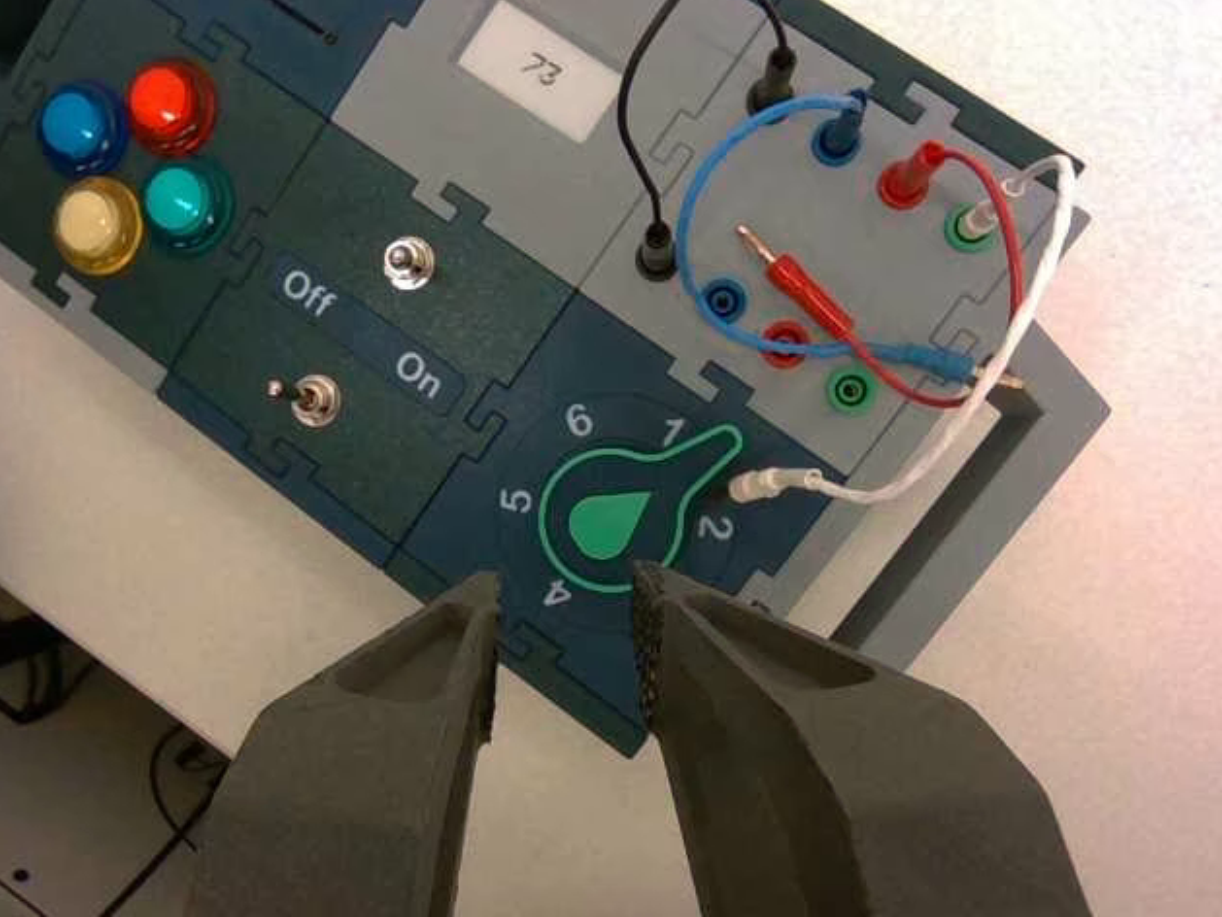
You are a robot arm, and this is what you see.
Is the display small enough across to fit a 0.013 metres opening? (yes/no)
no
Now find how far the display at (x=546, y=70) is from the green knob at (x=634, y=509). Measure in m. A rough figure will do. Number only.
0.14
